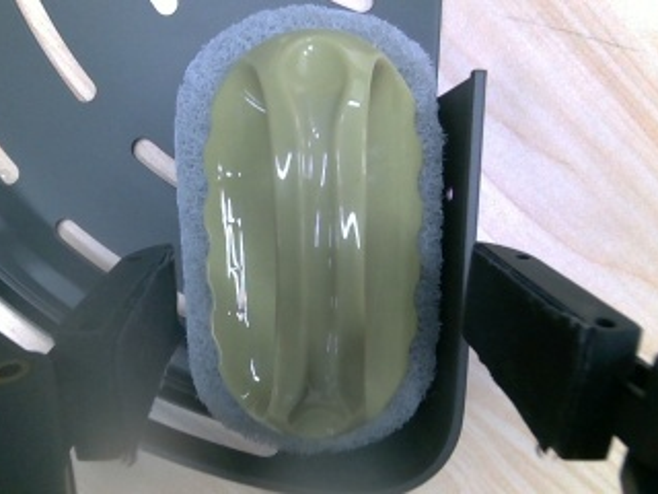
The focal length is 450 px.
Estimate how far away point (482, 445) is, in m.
0.173
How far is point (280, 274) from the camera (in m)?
0.112
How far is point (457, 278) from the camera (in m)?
0.114
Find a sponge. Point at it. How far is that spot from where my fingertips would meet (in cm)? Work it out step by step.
Where the fingertips would meet: at (316, 272), depth ~ 11.2 cm
Sponge: at (270, 23), depth ~ 9.9 cm
Forward = object depth - fingertip depth = 9.9 - 11.2 = -1.3 cm
Right of the fingertips ~ -1.1 cm
Down from the fingertips ~ -5.6 cm
Straight-line distance = sqrt(forward**2 + right**2 + down**2) = sqrt((-1.3)**2 + (-1.1)**2 + (-5.6)**2) = 5.9 cm
